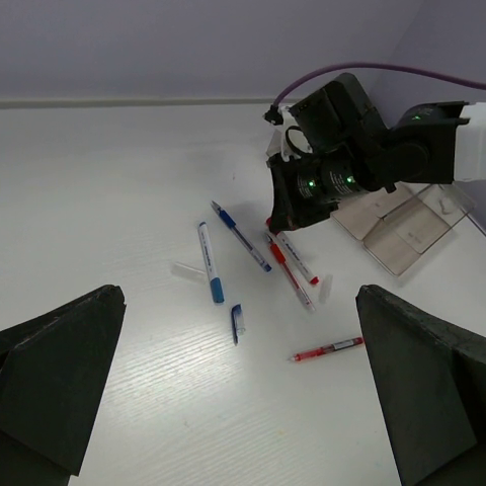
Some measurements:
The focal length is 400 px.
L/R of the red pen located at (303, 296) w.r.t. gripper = right
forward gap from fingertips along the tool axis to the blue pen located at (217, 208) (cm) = 32.3
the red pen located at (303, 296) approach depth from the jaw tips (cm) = 20.0
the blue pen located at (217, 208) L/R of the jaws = left
